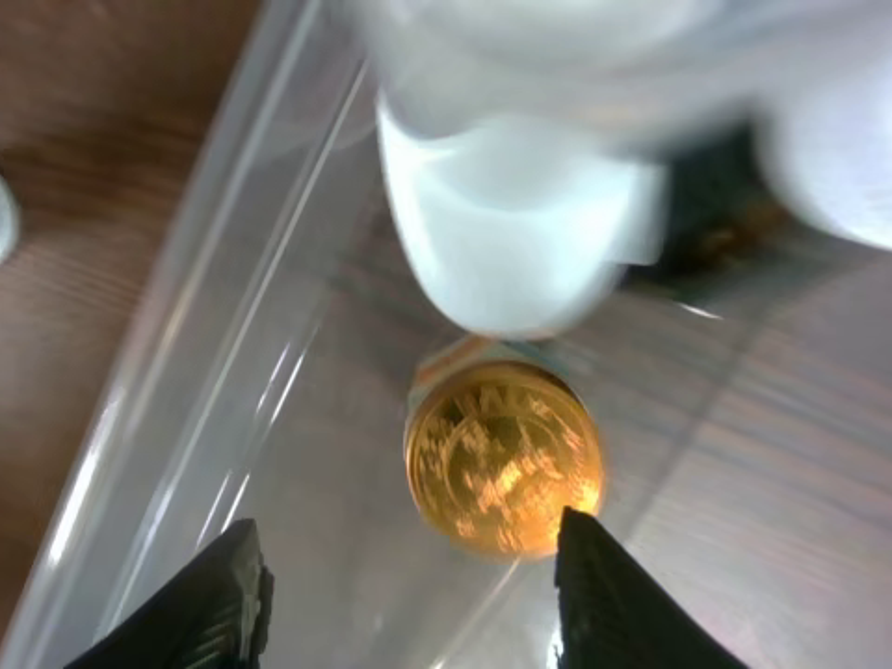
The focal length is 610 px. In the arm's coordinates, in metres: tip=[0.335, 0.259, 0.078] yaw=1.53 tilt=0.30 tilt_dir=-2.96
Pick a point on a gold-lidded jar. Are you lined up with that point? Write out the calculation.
Gold-lidded jar: at (504, 446)
Going straight down, the gripper lands at: (394, 481)
Gap right in the image: about 0.022 m
Gap up in the image: about 0.009 m
Image right, in the arm's axes = (cos(yaw), sin(yaw)) = (cos(1.53), sin(1.53)) = (0.041, 0.999)
Image up, in the arm's axes = (-sin(yaw), cos(yaw)) = (-0.999, 0.041)
Move = gap right * image right + gap up * image up = 0.022 * (0.041, 0.999) + 0.009 * (-0.999, 0.041) = (-0.008, 0.022) m
Target = tip + move = (0.335, 0.259) + (-0.008, 0.022) = (0.327, 0.281) m
Distance to move = sqrt((-0.008)^2 + 0.022^2) = 0.023 m
Lined up (within 0.02 m)? 0.023 >= 0.02, so no
